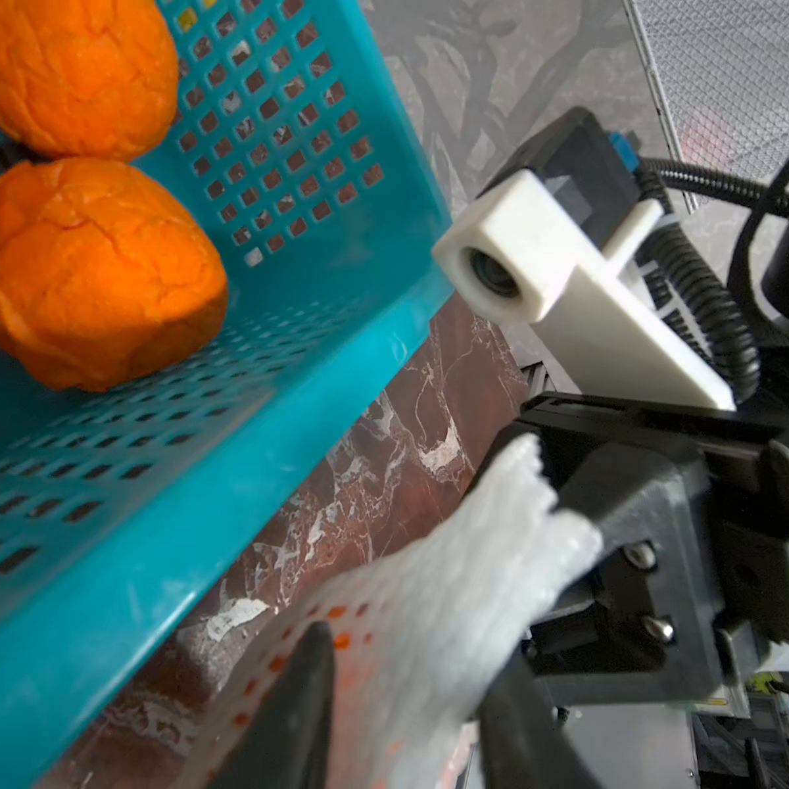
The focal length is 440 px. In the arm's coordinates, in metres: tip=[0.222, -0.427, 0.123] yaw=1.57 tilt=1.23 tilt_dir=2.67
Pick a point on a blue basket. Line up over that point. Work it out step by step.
Blue basket: pixel (53, 519)
Going straight down, the gripper lands at: (157, 654)
Gap right in the image ≈ -0.062 m
Gap up in the image ≈ 0.016 m
Image right, in the arm's axes = (cos(yaw), sin(yaw)) = (cos(1.57), sin(1.57)) = (0.001, 1.000)
Image up, in the arm's axes = (-sin(yaw), cos(yaw)) = (-1.000, 0.001)
Move = gap right · image right + gap up · image up = -0.062 · (0.001, 1.000) + 0.016 · (-1.000, 0.001) = (-0.016, -0.062) m
Goal = tip + move = (0.222, -0.427) + (-0.016, -0.062) = (0.206, -0.489) m
Length of the move = √((-0.016)² + (-0.062)²) = 0.064 m
Lined up before moving (within 0.02 m)? 0.064 ≥ 0.02, so no
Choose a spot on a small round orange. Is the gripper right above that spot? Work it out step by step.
Small round orange: pixel (71, 67)
Going straight down, the gripper lands at: (157, 654)
Gap right in the image ≈ -0.092 m
Gap up in the image ≈ 0.137 m
Image right, in the arm's axes = (cos(yaw), sin(yaw)) = (cos(1.57), sin(1.57)) = (0.001, 1.000)
Image up, in the arm's axes = (-sin(yaw), cos(yaw)) = (-1.000, 0.001)
Move = gap right · image right + gap up · image up = -0.092 · (0.001, 1.000) + 0.137 · (-1.000, 0.001) = (-0.137, -0.092) m
Goal = tip + move = (0.222, -0.427) + (-0.137, -0.092) = (0.085, -0.519) m
Length of the move = √((-0.137)² + (-0.092)²) = 0.165 m
Lined up (within 0.02 m)? 0.165 ≥ 0.02, so no
